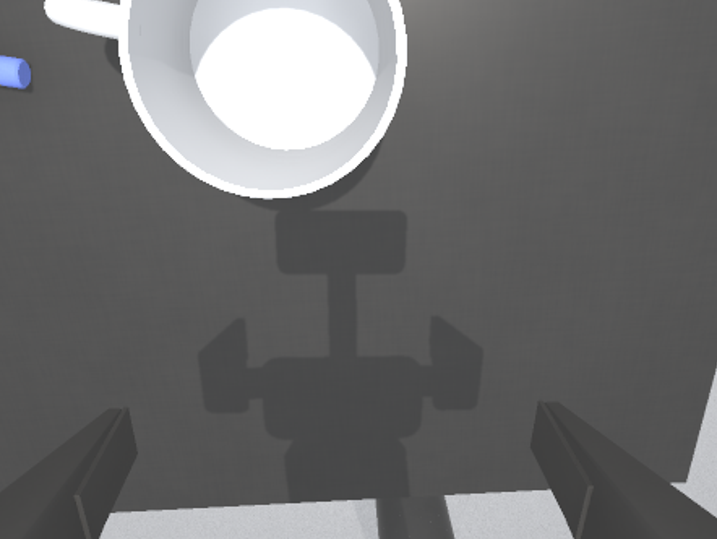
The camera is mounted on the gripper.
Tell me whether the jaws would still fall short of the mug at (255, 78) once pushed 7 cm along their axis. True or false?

True.

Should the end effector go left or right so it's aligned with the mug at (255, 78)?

left

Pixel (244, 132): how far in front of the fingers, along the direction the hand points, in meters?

0.161

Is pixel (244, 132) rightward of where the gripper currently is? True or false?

False.

